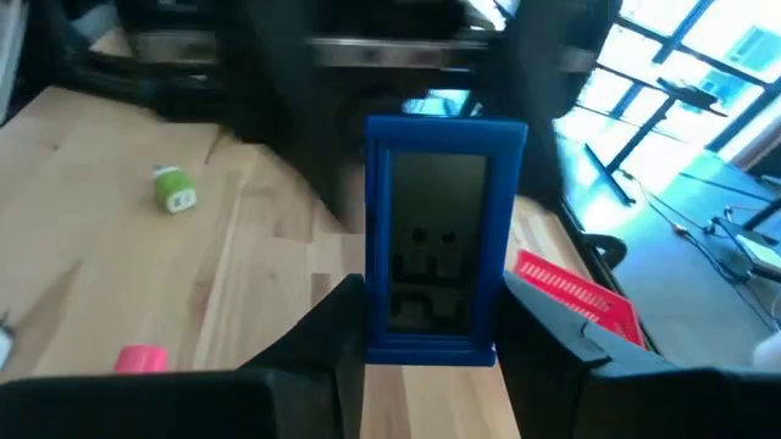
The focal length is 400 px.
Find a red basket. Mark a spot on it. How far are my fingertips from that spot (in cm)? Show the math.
Where the fingertips would meet: pixel (436, 287), depth ≈ 10.9 cm
Red basket: pixel (590, 299), depth ≈ 47.6 cm
Ahead = object depth - fingertip depth = 47.6 - 10.9 = 36.7 cm
Right of the fingertips ≈ 22.1 cm
Down from the fingertips ≈ 7.7 cm
Total distance = sqrt(ahead^2 + right^2 + down^2) = sqrt(36.7^2 + 22.1^2 + 7.7^2) = 43.5 cm
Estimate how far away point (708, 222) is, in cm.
319.7
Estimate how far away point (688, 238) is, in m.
2.960
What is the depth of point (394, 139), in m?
0.082
